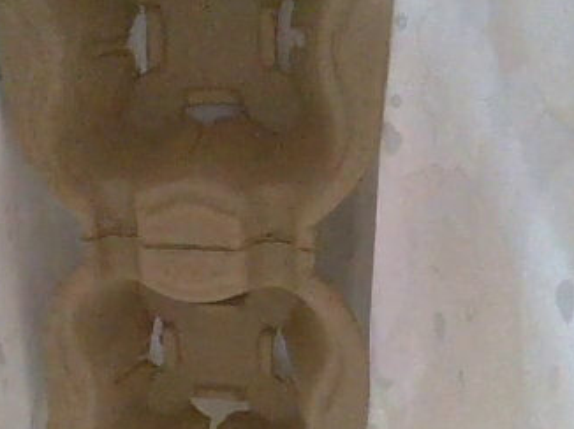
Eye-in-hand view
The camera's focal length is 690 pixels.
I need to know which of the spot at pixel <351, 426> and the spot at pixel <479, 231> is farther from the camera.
the spot at pixel <351, 426>
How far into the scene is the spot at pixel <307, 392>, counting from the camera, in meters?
0.222 m
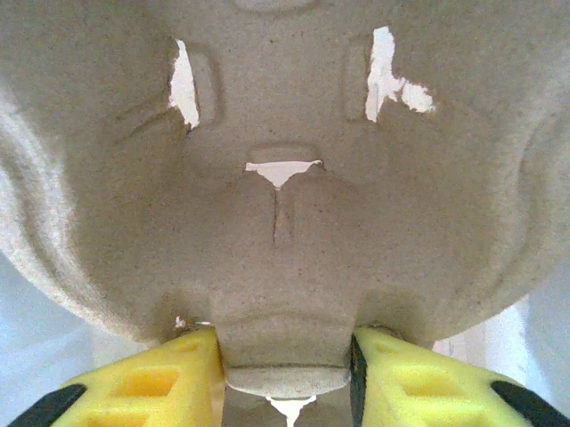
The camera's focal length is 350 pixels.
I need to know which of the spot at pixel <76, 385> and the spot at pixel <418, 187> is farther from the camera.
the spot at pixel <418, 187>
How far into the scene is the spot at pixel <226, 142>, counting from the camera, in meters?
0.088 m
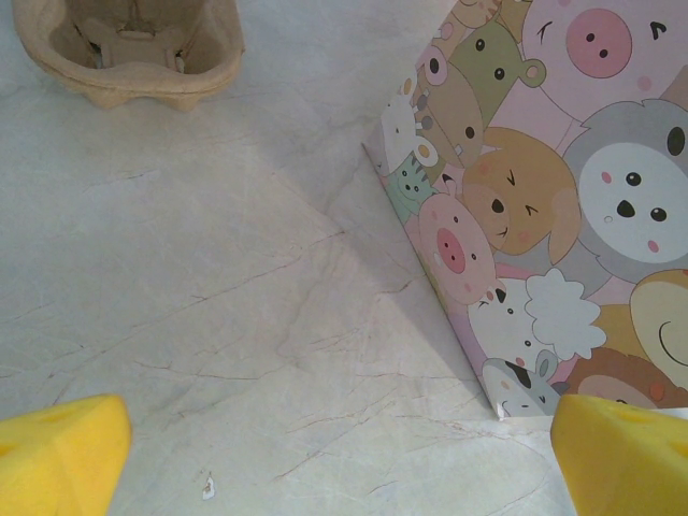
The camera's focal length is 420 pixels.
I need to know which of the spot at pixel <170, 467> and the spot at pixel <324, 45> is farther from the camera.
the spot at pixel <324, 45>
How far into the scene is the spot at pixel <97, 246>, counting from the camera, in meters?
0.216 m
